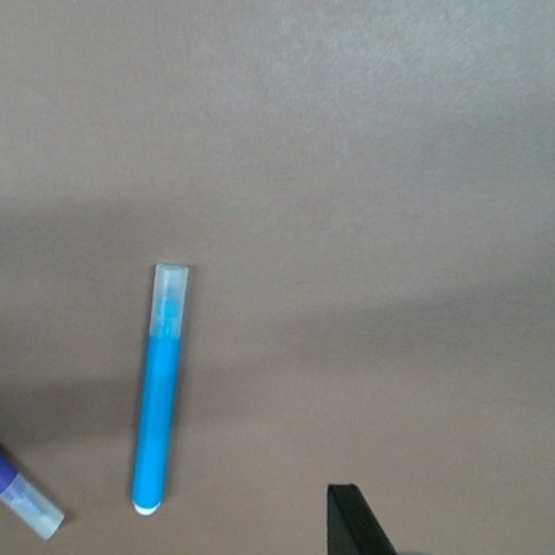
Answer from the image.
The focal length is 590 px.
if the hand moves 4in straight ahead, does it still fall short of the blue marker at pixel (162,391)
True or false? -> True
